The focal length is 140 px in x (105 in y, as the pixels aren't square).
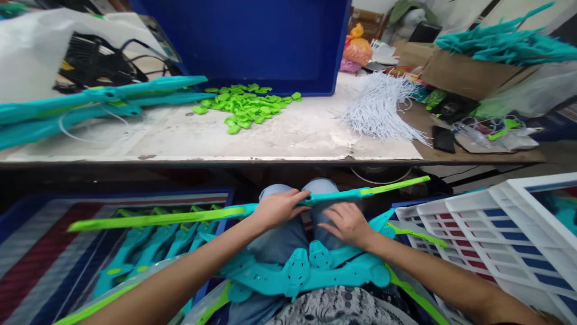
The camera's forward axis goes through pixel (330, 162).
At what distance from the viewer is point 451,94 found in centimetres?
56.4

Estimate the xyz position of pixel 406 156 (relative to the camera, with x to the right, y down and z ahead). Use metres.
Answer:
(0.235, -0.026, 0.442)

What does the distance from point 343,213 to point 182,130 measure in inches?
19.98

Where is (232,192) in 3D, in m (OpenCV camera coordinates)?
(-0.392, 0.156, 0.572)

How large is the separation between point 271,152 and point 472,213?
0.55m

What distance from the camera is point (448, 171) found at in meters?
1.39

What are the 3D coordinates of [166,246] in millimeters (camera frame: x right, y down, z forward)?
(-758, 512, 662)

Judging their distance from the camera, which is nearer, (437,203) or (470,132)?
(437,203)

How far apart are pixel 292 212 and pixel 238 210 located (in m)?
0.12

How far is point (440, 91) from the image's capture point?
2.073 feet

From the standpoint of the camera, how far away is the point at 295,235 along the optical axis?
372 mm

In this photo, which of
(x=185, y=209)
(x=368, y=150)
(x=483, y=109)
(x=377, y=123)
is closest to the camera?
(x=368, y=150)

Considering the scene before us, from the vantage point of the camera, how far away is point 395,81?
0.66 meters

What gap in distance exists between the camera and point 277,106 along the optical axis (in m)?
0.49

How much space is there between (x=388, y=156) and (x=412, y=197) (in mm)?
748

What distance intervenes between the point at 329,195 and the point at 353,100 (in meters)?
0.50

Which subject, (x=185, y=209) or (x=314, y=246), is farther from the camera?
(x=185, y=209)

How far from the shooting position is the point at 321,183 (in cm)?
45.1

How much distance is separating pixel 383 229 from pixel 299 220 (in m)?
0.23

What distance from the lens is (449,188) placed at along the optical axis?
0.85 meters

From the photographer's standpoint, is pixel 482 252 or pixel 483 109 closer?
pixel 482 252

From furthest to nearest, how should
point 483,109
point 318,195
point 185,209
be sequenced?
point 185,209 → point 483,109 → point 318,195

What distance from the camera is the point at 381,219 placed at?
369 mm
